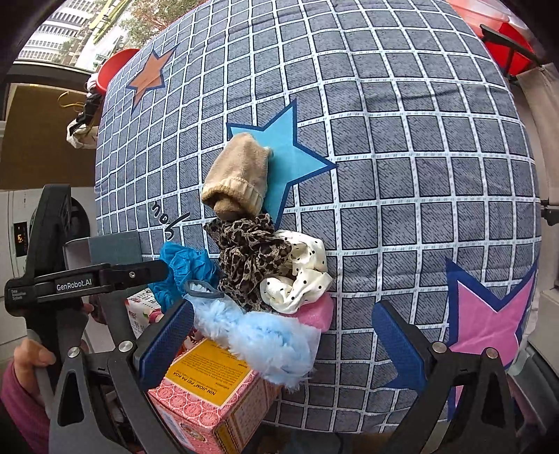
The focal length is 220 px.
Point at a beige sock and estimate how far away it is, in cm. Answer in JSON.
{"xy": [238, 176], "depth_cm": 18.0}
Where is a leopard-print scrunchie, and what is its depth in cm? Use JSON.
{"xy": [250, 257], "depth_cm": 17.5}
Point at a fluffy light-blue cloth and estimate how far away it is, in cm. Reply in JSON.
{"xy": [266, 335], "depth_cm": 13.8}
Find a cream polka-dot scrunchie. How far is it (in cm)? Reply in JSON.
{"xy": [300, 279], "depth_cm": 16.0}
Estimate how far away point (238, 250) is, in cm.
17.6
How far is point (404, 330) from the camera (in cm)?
7.4
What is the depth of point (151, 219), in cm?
28.6
